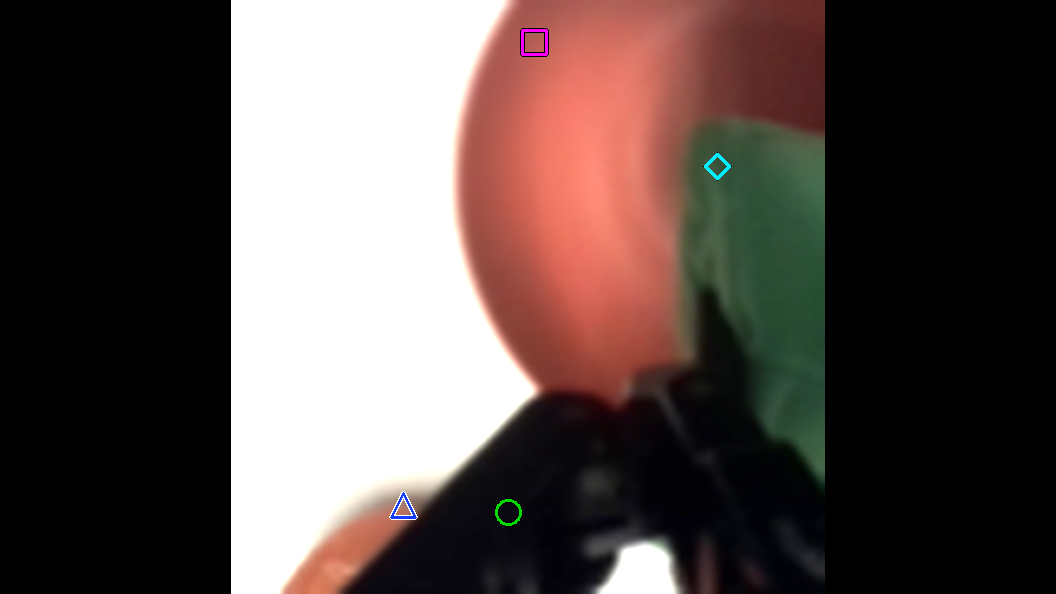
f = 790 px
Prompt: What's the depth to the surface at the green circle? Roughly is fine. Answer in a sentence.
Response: I'd estimate 10 centimetres.

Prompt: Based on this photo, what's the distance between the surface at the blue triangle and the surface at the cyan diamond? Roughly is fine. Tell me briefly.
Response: Looks like 22 centimetres.

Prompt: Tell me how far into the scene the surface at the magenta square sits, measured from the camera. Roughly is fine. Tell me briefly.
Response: About 23 centimetres.

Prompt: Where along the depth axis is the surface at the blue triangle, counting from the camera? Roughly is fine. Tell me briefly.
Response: Roughly 33 centimetres from the viewpoint.

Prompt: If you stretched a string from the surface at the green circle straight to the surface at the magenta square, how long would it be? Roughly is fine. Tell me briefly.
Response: roughly 17 centimetres

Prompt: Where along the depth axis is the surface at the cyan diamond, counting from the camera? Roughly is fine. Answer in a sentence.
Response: I'd say 15 centimetres.

